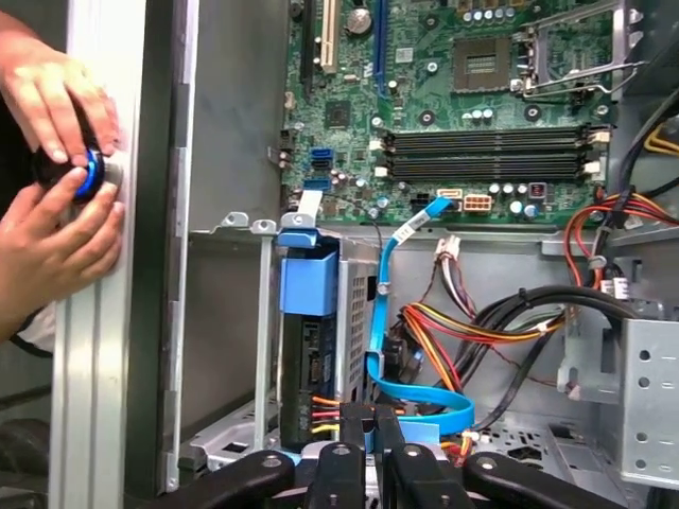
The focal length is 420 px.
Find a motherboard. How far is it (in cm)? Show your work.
Position in the image: (474, 103)
Edge pixels: (285, 114), (613, 114)
Size in the image = 613 − 285 = 328 px
True size ≈ 24.2 cm
Distance from the camera = focal length × true size / size in the image = 420 × 24.2 / 328 = 31.0 cm
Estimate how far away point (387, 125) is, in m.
0.327
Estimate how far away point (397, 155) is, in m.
0.320
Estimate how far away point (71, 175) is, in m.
0.384
